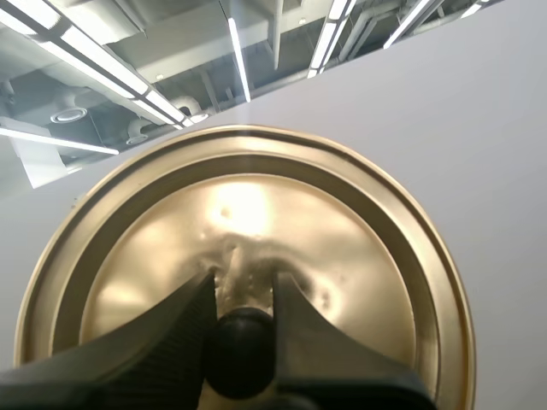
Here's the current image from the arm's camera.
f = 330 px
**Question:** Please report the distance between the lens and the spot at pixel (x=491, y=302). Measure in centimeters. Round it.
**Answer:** Maybe 25 cm.

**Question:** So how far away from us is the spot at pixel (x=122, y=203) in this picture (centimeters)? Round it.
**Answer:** That's 14 cm.

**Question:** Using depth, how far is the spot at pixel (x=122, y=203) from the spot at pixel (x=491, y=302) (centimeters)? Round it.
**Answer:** Somewhere around 26 cm.

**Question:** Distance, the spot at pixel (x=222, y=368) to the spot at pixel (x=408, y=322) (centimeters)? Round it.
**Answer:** About 8 cm, straight-line.

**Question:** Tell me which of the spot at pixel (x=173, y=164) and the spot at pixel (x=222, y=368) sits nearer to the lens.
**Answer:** Looks like the spot at pixel (x=222, y=368).

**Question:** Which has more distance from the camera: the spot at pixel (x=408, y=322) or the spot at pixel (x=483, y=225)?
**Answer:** The spot at pixel (x=483, y=225) is deeper.

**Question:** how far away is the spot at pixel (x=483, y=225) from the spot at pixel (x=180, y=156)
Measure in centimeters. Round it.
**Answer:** Close to 25 cm.

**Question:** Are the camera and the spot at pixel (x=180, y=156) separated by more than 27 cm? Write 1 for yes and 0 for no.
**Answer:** 0

